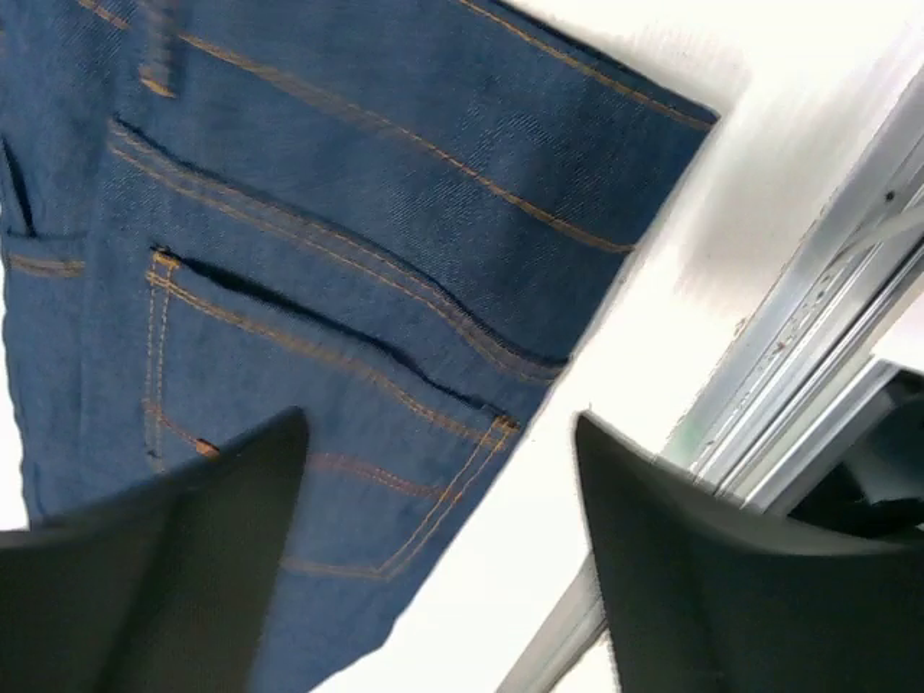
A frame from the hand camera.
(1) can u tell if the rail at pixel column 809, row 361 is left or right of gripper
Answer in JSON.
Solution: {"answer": "right"}
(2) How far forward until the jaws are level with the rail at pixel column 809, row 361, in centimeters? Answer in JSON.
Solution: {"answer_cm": 4}
